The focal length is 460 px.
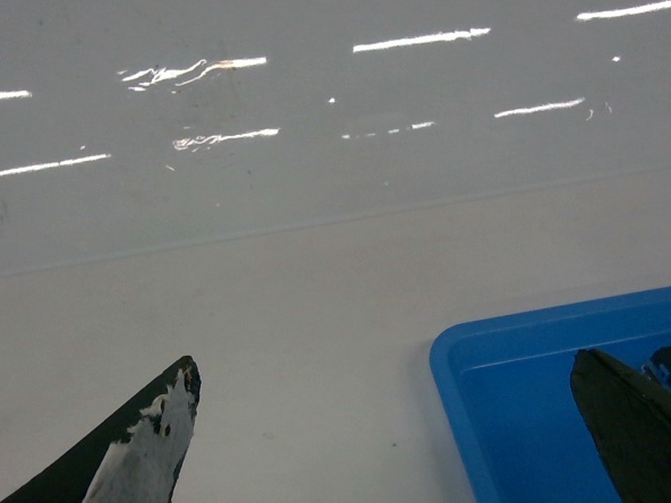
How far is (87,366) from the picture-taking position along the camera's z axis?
408 millimetres

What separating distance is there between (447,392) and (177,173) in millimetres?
370

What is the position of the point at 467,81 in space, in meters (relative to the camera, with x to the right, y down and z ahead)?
(0.145, -0.188, 0.506)

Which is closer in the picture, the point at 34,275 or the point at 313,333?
the point at 313,333

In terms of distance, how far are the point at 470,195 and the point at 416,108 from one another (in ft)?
0.404

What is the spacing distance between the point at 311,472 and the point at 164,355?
175 millimetres

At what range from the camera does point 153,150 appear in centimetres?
50.3

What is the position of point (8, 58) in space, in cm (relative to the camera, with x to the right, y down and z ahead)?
(-31.5, -18.7, 46.1)

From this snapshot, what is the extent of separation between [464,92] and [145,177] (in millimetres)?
362

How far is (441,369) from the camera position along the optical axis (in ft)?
1.052

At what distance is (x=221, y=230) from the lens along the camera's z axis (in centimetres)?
53.7

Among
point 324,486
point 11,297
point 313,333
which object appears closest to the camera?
point 324,486

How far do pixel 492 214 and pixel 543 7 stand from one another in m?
0.225

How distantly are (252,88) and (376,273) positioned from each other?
0.768ft

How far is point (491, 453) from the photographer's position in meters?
0.302

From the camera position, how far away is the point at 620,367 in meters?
0.086

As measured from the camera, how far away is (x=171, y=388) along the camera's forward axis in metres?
0.087

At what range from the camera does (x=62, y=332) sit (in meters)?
0.446

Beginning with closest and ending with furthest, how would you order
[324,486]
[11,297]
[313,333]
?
[324,486], [313,333], [11,297]

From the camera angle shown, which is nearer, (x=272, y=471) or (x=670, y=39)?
(x=272, y=471)

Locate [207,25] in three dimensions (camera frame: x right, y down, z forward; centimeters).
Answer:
(-12.6, -22.5, 46.7)

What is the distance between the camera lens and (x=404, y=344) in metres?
0.384

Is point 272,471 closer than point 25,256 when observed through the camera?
Yes
